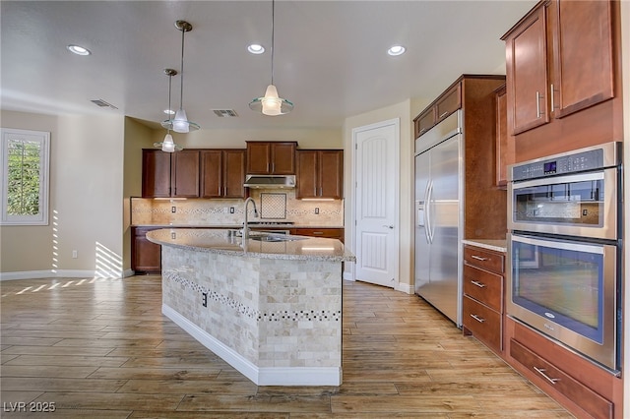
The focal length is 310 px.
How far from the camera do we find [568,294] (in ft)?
5.41

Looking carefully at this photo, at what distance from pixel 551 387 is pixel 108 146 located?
6.15 meters

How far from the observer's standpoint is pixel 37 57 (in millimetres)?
3156

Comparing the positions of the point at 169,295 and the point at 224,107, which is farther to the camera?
the point at 224,107

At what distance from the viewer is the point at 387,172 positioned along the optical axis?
4.50 metres

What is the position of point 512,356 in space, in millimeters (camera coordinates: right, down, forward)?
(1343, 1001, 2098)

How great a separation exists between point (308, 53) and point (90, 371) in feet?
10.4

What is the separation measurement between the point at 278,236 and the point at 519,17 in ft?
8.90

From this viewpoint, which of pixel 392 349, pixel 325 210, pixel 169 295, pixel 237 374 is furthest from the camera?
pixel 325 210

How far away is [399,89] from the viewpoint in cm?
390

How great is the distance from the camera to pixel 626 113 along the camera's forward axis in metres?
1.37

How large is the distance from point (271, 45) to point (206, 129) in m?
3.40

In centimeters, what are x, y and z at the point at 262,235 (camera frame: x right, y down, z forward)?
(-54, 27, 315)

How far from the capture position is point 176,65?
3.29 metres

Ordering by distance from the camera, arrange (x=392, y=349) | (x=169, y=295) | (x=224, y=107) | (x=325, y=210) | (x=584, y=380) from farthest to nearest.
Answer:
(x=325, y=210) > (x=224, y=107) > (x=169, y=295) > (x=392, y=349) > (x=584, y=380)

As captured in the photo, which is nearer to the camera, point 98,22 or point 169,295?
point 98,22

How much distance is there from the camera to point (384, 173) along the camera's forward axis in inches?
178

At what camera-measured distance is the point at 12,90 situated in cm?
402

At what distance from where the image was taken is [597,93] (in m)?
1.48

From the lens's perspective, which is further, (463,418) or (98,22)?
(98,22)

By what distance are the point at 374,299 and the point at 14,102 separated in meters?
5.77

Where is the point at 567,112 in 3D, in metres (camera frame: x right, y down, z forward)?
(1.35, -0.52, 1.65)

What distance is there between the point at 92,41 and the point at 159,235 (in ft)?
6.19
